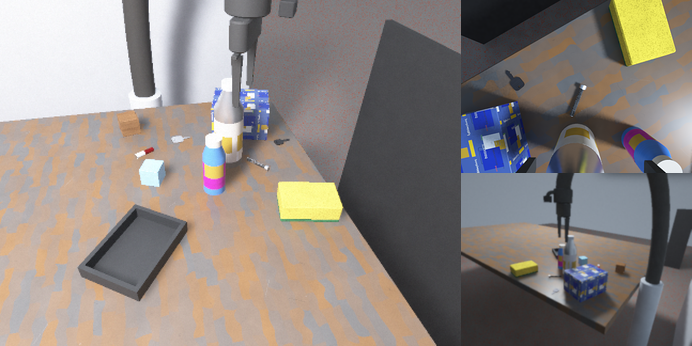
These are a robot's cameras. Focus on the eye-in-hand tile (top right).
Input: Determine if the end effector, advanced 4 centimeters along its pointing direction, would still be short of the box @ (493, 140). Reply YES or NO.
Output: YES
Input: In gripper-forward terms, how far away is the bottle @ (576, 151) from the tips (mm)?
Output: I'd say 35 millimeters.
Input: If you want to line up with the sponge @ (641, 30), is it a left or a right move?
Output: That's right.
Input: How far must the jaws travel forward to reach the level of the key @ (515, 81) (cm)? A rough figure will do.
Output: 17 centimeters.
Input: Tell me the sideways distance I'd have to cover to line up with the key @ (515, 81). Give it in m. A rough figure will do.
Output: Roughly 0.12 meters left.
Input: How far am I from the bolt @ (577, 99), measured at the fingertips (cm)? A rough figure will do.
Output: The gap is 16 centimeters.
